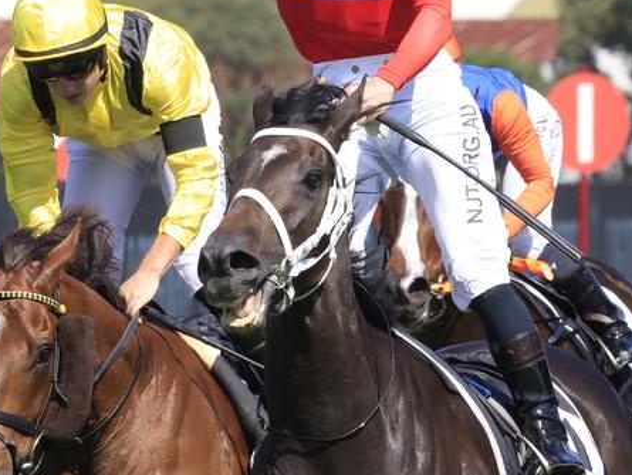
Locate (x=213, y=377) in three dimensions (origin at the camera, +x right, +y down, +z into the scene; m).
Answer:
(-0.26, 0.36, 12.88)

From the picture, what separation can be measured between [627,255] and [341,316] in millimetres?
31907

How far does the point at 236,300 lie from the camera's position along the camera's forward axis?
30.8 feet

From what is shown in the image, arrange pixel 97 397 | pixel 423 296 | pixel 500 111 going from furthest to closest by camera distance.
1. pixel 500 111
2. pixel 423 296
3. pixel 97 397

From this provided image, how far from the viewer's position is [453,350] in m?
12.6

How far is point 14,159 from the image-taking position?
1298 cm

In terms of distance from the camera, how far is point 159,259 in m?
12.0

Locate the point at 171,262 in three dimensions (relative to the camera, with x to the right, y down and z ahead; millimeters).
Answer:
(-357, 61, 12372)

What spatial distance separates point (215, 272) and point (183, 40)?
3718 mm

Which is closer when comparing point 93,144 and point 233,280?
point 233,280

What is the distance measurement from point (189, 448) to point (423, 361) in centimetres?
122

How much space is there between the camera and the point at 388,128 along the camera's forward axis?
1178cm

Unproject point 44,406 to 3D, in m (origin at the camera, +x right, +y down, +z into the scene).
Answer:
(-0.62, 0.38, 11.42)

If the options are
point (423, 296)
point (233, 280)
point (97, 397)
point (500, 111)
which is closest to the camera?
point (233, 280)

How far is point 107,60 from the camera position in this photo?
12573mm

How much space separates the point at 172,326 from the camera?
1304 centimetres

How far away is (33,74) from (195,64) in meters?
0.72

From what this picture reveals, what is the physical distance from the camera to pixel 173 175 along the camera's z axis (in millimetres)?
12972

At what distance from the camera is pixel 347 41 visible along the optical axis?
39.3ft

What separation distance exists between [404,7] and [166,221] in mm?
804

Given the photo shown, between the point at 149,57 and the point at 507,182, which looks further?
the point at 507,182

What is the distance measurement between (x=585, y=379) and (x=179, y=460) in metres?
1.09

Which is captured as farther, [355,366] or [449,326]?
[449,326]
